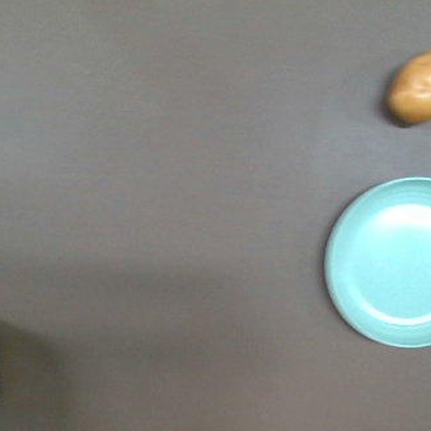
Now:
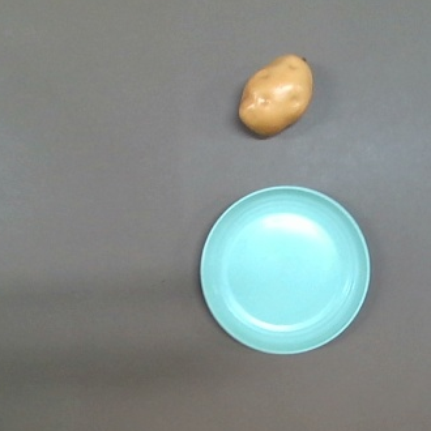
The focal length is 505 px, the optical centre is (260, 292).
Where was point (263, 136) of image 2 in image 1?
[407, 124]
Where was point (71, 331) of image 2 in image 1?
[185, 301]
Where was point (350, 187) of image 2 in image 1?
out of view
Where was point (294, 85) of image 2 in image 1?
out of view
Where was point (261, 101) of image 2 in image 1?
[419, 87]
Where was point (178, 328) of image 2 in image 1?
[293, 310]
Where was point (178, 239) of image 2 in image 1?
[306, 220]
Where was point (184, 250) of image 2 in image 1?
[311, 232]
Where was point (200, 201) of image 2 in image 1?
[333, 184]
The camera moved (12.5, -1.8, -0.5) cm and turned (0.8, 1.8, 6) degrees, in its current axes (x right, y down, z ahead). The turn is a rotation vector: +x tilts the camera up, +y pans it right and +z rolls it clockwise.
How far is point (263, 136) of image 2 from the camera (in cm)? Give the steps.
In image 1: (407, 124)
Lens distortion: small
Without the rotation = (407, 124) rotated by (-0.8, -1.8, -6) degrees = (372, 120)
Disparity in x = 372 - 263 = 109 px
Pixels from centre = 372 - 260 = 112 px
Depth = (focal length * move right - pixels from centre * move ahead) / disparity = (505 * 12.5 - 112 * (-0.5)) / 109 = (6312.5 - (-56)) / 109 = 6368.5 / 109 = 58.4 cm
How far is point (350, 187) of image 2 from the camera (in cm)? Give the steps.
In image 1: out of view, so can't triangulate
Estimated depth: about 59.5 cm
